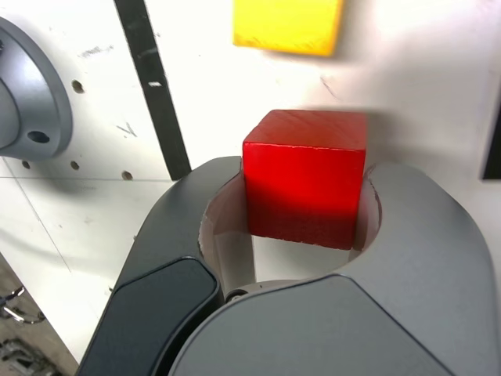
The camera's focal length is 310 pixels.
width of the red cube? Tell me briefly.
Just about 0.040 m.

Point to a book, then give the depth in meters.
This image doesn't seem to have a book in it.

